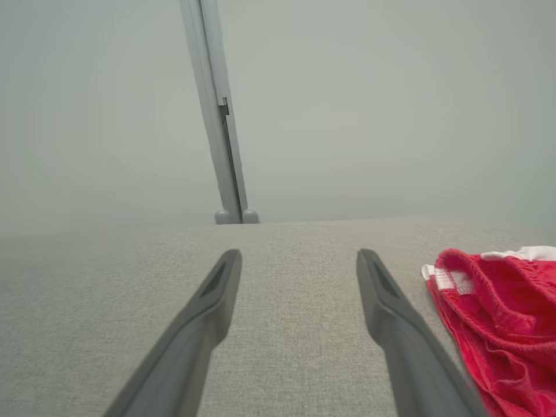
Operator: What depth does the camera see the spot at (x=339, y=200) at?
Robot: Roughly 71.4 cm from the viewpoint.
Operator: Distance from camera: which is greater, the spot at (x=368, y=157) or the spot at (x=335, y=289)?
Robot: The spot at (x=368, y=157) is further away.
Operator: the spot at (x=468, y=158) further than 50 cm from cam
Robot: Yes
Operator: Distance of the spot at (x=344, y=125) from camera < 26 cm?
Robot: No
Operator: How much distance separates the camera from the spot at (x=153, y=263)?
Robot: Maybe 32.4 cm.
